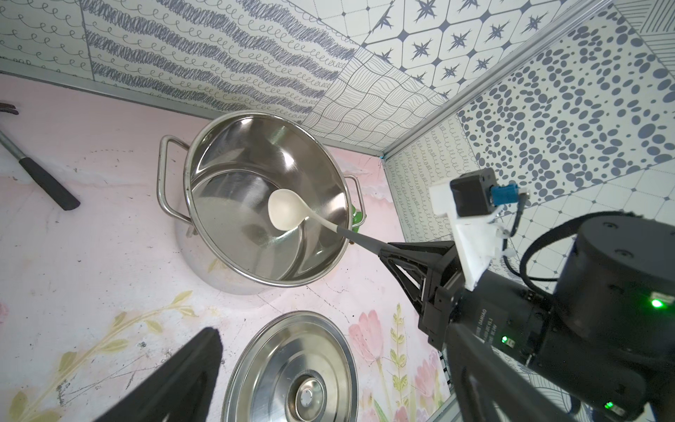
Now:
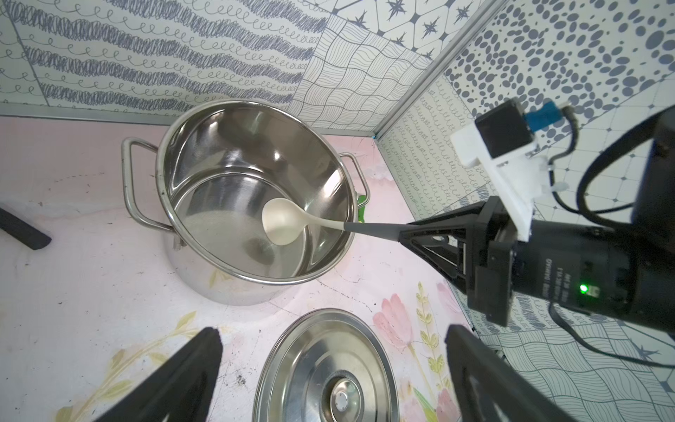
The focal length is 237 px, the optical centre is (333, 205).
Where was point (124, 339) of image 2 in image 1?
[127, 303]
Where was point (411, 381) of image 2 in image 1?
[373, 393]
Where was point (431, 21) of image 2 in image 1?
[451, 66]
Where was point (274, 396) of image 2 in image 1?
[247, 380]
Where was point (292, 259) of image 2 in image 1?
[285, 259]
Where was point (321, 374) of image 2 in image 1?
[292, 369]
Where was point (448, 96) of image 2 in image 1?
[457, 135]
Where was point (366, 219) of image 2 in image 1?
[359, 232]
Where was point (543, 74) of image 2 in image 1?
[545, 136]
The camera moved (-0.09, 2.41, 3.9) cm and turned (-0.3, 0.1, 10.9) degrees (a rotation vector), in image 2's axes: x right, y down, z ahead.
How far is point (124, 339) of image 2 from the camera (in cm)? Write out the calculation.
In image 1: (127, 303)
Lens distortion: small, but non-square pixels can throw off triangulation
Depth by eye ~ 29.5 cm
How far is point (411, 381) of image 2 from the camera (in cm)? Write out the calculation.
In image 1: (373, 393)
Lens distortion: small, but non-square pixels can throw off triangulation
Depth by eye ~ 47.6 cm
